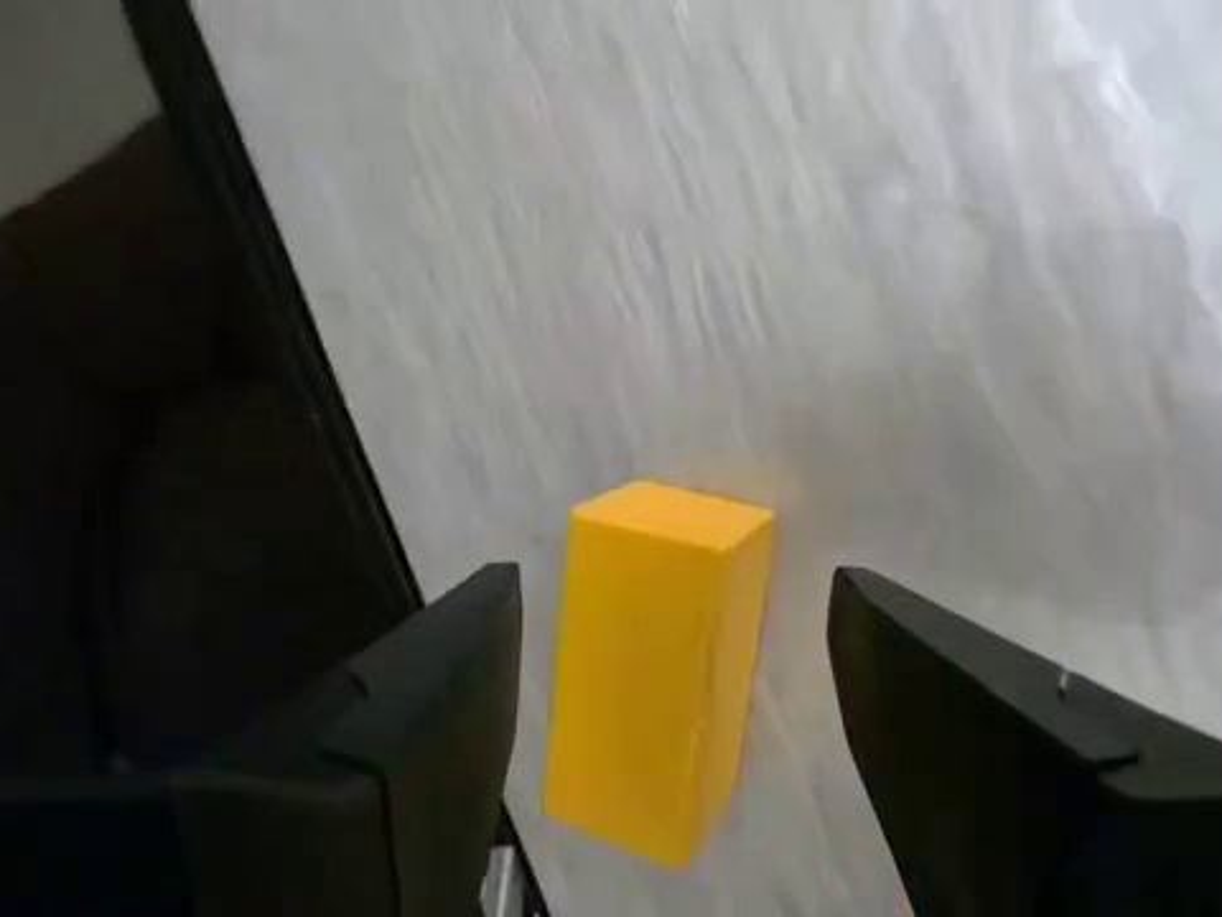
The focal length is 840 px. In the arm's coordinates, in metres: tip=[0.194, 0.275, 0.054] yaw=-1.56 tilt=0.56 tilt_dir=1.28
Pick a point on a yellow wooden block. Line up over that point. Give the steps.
Yellow wooden block: at (660, 663)
Spot straight below the gripper: (822, 509)
Offset right in the image ~ -0.016 m
Offset up in the image ~ -0.021 m
Image right, in the arm's axes = (cos(yaw), sin(yaw)) = (cos(-1.56), sin(-1.56)) = (0.011, -1.000)
Image up, in the arm's axes = (-sin(yaw), cos(yaw)) = (1.000, 0.011)
Move = offset right * image right + offset up * image up = -0.016 * (0.011, -1.000) + (-0.021) * (1.000, 0.011) = (-0.021, 0.016) m
Target = tip + move = (0.194, 0.275) + (-0.021, 0.016) = (0.173, 0.291) m
Length of the move = sqrt((-0.021)**2 + 0.016**2) = 0.026 m
Lined up before the move (within 0.02 m)? 0.026 >= 0.02, so no
